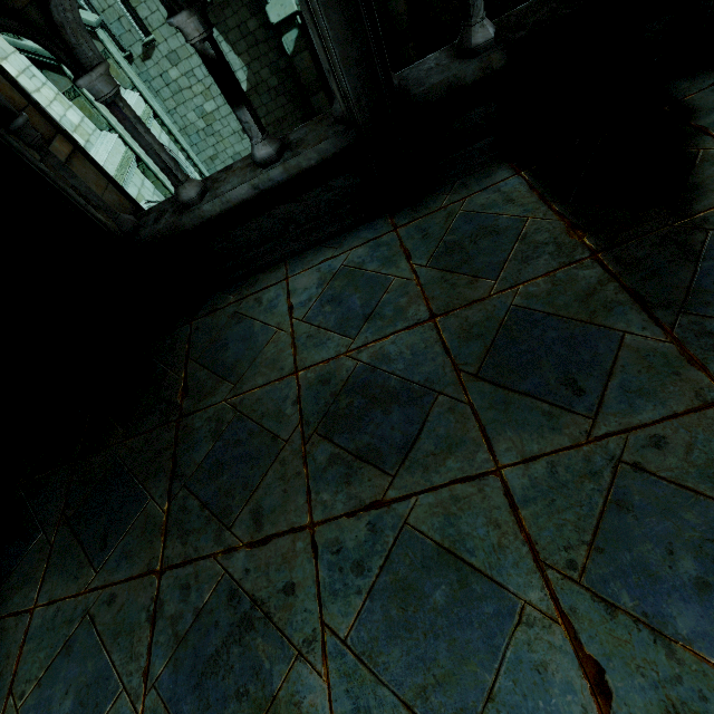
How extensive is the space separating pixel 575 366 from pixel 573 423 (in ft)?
1.39

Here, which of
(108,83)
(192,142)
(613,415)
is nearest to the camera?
(613,415)

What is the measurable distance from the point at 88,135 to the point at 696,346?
12.4m

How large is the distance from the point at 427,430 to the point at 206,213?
3.19 meters

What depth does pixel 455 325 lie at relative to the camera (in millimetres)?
3025

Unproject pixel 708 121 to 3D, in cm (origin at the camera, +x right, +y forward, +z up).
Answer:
(310, 315, 208)

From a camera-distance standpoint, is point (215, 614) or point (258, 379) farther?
point (258, 379)

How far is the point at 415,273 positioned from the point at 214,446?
252 cm

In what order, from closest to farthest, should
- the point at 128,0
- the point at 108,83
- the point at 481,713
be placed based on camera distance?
the point at 481,713
the point at 108,83
the point at 128,0

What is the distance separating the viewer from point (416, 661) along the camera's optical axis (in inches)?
78.4

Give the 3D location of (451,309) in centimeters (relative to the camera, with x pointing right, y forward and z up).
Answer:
(82, 312, 41)

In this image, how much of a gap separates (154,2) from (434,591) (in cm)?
1567

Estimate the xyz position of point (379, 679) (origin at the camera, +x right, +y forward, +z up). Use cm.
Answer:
(13, 201, -181)

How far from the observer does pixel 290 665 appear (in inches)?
86.6

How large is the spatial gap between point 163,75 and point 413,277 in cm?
1359

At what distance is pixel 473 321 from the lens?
2.98 metres

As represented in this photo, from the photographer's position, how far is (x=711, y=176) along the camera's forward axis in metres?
2.86

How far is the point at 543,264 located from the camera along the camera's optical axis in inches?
119

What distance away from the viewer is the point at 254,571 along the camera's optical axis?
2.58m

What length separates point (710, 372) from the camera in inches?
85.9

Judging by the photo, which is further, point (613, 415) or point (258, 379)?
point (258, 379)

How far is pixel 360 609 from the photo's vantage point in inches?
87.2

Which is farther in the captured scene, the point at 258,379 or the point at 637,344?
the point at 258,379
